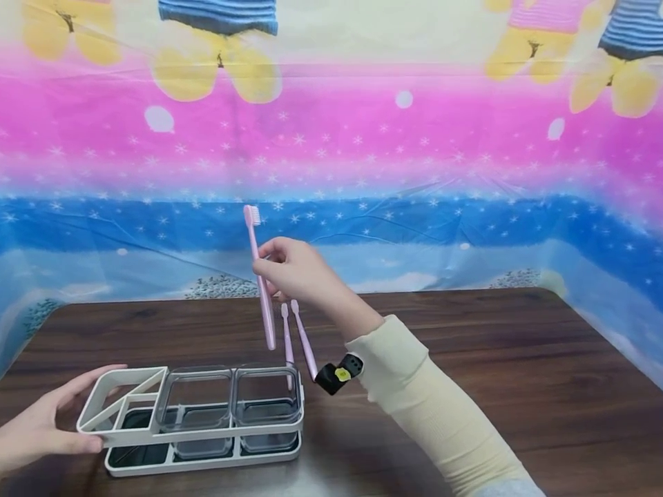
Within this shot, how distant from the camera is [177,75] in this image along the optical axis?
44.7cm

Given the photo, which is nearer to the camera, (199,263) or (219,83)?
(219,83)

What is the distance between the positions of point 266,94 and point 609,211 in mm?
627

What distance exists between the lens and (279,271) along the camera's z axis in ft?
1.137

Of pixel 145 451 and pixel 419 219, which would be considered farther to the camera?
pixel 419 219

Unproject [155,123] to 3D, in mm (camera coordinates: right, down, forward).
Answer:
(-247, -195, 475)

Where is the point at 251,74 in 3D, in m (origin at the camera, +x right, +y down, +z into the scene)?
(-0.109, -0.262, 0.466)

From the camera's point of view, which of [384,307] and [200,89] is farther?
[384,307]

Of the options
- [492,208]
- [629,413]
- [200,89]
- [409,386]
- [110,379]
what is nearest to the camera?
[409,386]

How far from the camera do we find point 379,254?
0.675 m

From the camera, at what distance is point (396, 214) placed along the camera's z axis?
64.8 centimetres

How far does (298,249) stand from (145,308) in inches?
16.37

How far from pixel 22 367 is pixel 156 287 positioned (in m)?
0.223

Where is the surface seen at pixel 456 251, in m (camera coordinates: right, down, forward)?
(0.245, 0.007, 0.699)

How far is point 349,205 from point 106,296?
48.2cm

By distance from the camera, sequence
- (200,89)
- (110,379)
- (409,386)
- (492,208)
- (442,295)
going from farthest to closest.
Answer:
(442,295)
(492,208)
(200,89)
(110,379)
(409,386)

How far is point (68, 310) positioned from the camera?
1.963ft

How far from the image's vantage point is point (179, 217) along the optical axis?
558 millimetres

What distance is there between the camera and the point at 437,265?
71.2 centimetres

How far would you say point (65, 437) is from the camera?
0.996 feet

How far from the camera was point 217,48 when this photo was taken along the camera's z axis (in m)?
0.440

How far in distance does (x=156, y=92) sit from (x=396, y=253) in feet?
1.619

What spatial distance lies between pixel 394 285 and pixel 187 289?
41.6cm
